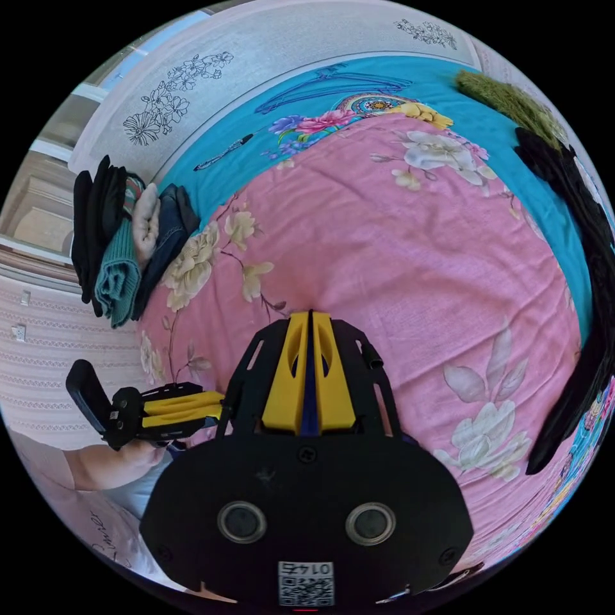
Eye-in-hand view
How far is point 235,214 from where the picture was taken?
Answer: About 23.6 centimetres
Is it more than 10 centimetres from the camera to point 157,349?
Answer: Yes
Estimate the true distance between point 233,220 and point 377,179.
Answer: About 20.4 centimetres
